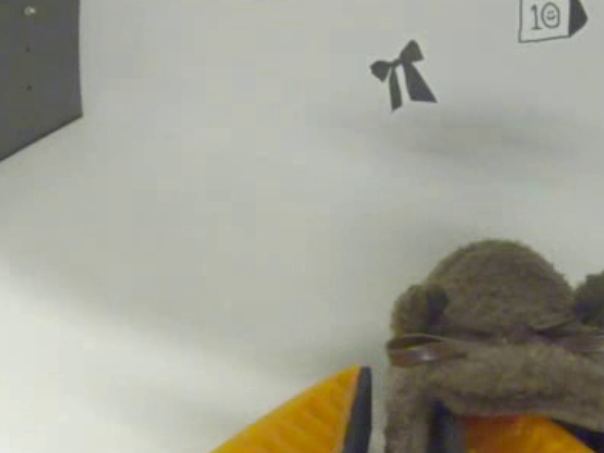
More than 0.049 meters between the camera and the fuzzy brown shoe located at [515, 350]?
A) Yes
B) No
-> A) Yes
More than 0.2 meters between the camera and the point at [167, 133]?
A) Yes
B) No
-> A) Yes
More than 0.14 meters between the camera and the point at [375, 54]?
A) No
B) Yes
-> B) Yes
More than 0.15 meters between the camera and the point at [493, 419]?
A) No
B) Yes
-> A) No
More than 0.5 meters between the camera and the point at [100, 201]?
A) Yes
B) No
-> B) No
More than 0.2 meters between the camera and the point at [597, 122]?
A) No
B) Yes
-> B) Yes
